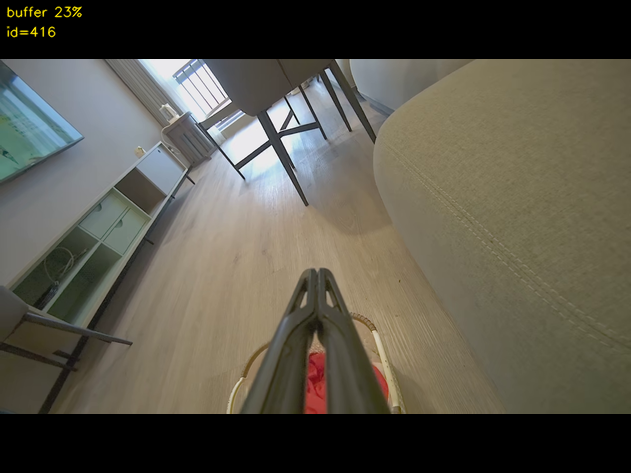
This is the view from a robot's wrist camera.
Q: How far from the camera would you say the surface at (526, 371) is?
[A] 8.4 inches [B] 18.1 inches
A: [A]
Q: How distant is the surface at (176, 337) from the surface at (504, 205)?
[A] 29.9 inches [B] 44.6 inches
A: [B]
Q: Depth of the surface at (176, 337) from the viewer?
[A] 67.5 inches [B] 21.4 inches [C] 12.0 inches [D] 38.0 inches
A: [D]
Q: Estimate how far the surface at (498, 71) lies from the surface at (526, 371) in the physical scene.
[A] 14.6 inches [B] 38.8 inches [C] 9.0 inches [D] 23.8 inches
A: [A]
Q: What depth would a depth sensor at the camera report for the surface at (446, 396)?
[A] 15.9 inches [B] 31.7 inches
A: [A]
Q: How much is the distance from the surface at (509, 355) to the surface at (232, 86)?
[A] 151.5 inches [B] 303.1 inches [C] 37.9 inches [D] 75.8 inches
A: [C]
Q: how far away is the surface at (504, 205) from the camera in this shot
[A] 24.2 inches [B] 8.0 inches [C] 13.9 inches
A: [B]
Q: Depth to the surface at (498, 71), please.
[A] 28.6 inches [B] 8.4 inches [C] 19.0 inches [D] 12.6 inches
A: [D]
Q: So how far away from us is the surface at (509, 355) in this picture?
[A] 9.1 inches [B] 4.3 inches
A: [A]
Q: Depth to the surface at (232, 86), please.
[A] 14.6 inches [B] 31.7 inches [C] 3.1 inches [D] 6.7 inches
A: [B]
